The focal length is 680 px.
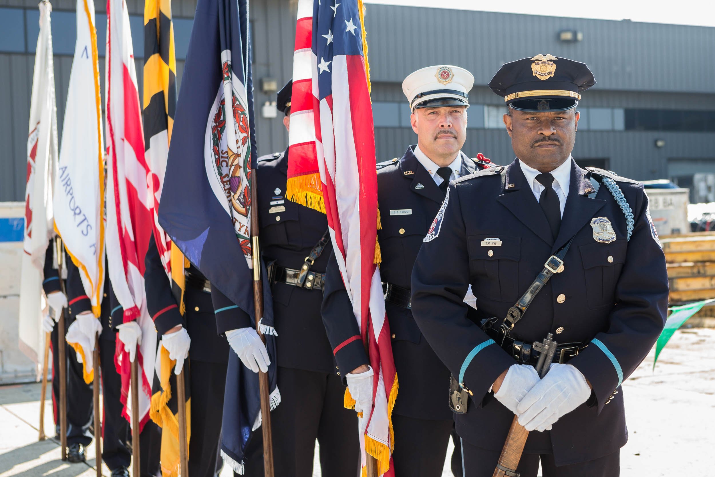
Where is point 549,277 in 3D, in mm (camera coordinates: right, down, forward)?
(550, 113, 1962)

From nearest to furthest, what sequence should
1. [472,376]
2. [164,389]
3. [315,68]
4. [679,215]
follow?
[472,376] → [315,68] → [164,389] → [679,215]

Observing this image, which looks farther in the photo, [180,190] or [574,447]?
[180,190]

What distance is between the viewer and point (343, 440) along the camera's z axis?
2.92 meters

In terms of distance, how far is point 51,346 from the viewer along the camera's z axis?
512 centimetres

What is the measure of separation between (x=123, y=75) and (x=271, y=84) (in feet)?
32.1

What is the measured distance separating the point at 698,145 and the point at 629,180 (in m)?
28.3

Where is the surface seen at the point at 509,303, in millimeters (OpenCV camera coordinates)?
(450, 193, 2023)

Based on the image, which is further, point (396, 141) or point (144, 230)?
point (396, 141)

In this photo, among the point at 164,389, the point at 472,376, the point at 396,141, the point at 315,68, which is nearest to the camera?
the point at 472,376

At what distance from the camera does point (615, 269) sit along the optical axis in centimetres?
200

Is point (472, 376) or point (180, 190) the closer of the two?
point (472, 376)

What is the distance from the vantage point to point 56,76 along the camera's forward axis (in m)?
13.2

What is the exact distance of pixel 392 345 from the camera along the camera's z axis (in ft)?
8.61

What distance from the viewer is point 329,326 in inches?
101

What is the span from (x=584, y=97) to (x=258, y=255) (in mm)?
23864

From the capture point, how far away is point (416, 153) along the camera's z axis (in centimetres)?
279

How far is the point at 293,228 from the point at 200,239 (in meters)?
0.40

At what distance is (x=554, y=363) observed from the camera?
194 cm

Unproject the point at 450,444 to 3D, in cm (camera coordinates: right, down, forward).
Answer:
(63, 141, 468)

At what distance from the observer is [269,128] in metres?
13.9

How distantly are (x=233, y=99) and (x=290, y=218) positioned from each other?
1.98ft

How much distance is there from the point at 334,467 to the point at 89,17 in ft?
10.1
